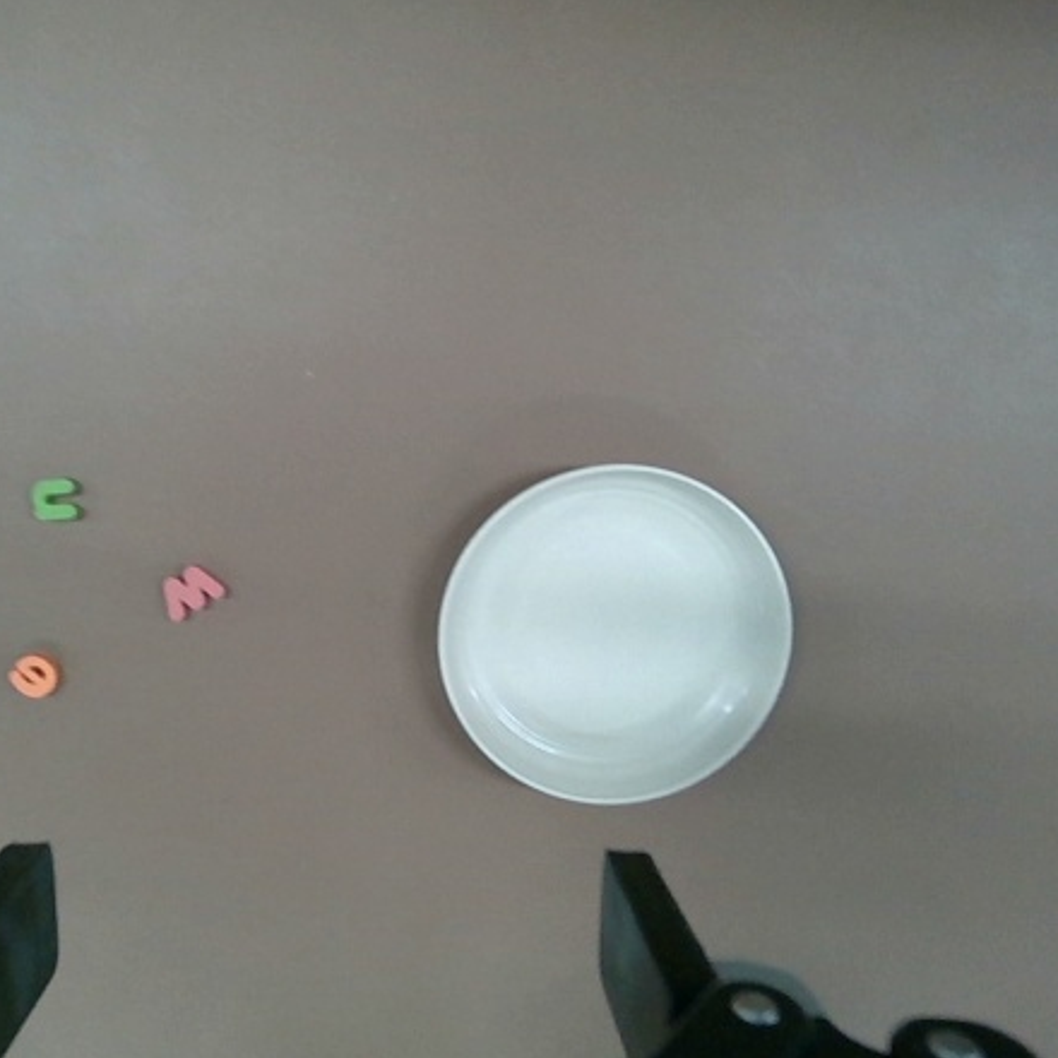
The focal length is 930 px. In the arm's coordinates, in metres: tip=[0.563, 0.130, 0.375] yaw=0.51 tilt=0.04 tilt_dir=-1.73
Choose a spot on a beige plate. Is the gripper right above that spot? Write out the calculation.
Beige plate: at (614, 638)
Going straight down, the gripper lands at: (388, 540)
Gap right in the picture ≈ 0.131 m
Gap up in the picture ≈ -0.059 m
Picture right, in the arm's axes = (cos(yaw), sin(yaw)) = (cos(0.51), sin(0.51)) = (0.873, 0.488)
Picture up, in the arm's axes = (-sin(yaw), cos(yaw)) = (-0.488, 0.873)
Move = gap right × picture right + gap up × picture up = 0.131 × (0.873, 0.488) + (-0.059) × (-0.488, 0.873) = (0.143, 0.012) m
New position = tip + move = (0.563, 0.130) + (0.143, 0.012) = (0.706, 0.142) m
Distance to move = √(0.143² + 0.012²) = 0.144 m
Lined up (within 0.02 m)? 0.144 ≥ 0.02, so no
